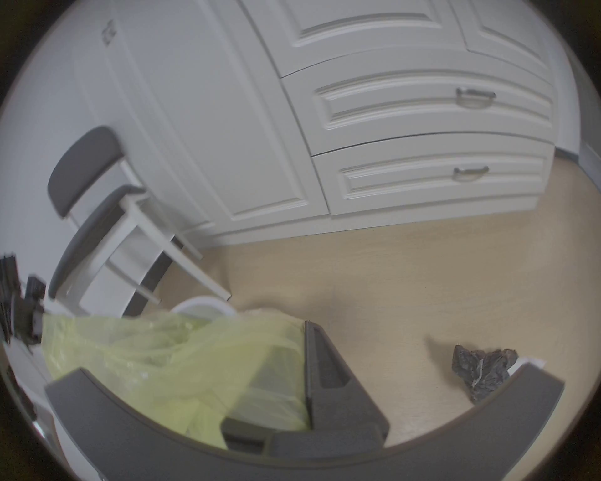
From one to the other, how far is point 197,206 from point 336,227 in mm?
519

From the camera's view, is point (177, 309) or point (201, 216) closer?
point (177, 309)

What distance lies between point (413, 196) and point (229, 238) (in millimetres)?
691

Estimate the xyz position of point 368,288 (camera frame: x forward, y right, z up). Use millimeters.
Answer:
(361, 162, -113)

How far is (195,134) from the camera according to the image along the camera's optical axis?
33.9cm

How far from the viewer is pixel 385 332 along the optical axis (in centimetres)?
27.9

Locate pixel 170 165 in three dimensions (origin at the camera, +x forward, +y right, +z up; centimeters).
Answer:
(42.2, -44.3, 25.6)

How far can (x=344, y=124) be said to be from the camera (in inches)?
11.10

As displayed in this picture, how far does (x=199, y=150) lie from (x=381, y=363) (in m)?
0.67

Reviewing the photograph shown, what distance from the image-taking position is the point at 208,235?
2.228 feet

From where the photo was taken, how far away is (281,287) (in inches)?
17.98

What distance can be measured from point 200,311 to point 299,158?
1.205 feet

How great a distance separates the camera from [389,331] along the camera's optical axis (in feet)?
0.91

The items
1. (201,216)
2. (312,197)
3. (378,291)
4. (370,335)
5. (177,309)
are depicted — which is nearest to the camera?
(177,309)

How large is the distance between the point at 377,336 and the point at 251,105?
555 millimetres

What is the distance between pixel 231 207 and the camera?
0.53 meters

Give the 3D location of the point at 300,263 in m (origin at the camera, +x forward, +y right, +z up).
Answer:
(0.495, 0.001, -0.069)

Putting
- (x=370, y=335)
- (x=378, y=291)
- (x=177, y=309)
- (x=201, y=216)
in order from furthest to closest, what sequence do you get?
1. (x=201, y=216)
2. (x=378, y=291)
3. (x=370, y=335)
4. (x=177, y=309)

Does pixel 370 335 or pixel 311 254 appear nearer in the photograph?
pixel 370 335

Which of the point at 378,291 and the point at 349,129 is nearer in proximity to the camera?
the point at 349,129

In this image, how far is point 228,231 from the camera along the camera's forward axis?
0.62m

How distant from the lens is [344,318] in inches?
13.12

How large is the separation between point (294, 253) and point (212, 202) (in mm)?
342
